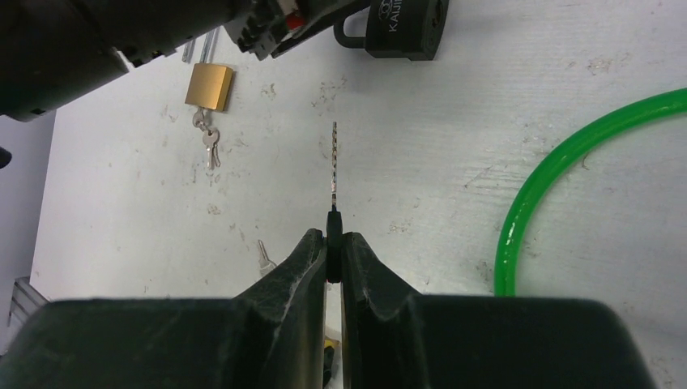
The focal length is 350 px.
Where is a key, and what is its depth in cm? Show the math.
Pixel: (211, 135)
Edges: (210, 130), (212, 168)
Apparent size = √((212 − 210)² + (168 − 130)²) = 38 px
Actual size ≈ 4.2 cm
Distance from the camera = focal length × actual size / apparent size = 350 × 4.2 / 38 = 38.7 cm
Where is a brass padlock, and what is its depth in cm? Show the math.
Pixel: (211, 79)
Edges: (204, 107), (214, 64)
Apparent size = √((214 − 204)² + (107 − 64)²) = 44 px
Actual size ≈ 4.5 cm
Distance from the camera = focal length × actual size / apparent size = 350 × 4.5 / 44 = 35.8 cm
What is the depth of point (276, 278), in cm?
9.1
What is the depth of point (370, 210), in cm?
26.5
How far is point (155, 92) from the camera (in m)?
0.442
